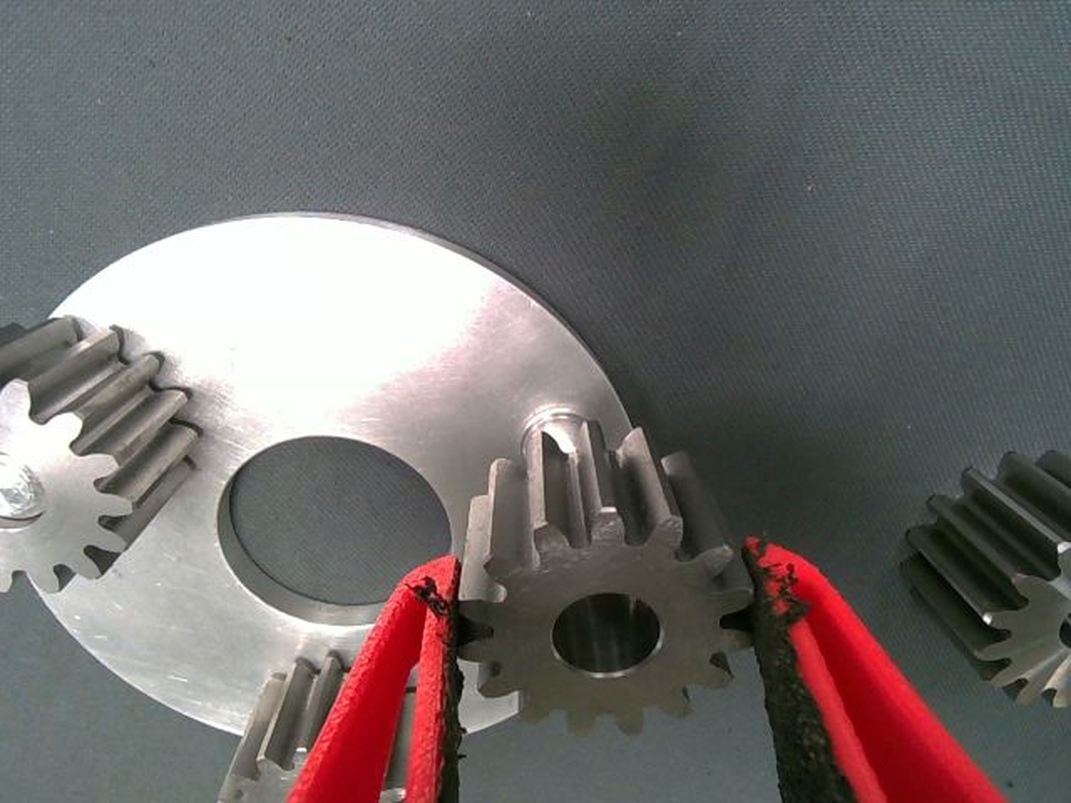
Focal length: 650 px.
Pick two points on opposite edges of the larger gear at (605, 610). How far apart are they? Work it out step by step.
Real span ≈ 3.7 cm
Edge pixels: (603, 714), (610, 453)
Span in the image = √((610 - 603)² + (714 - 453)²) = 261 px
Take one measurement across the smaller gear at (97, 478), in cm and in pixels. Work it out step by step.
Real span ≈ 4.2 cm
Edge pixels: (97, 332), (97, 576)
Span in the image = 576 - 332 = 244 px
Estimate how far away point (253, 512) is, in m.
0.143
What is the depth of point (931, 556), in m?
0.150
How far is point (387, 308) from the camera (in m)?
0.119
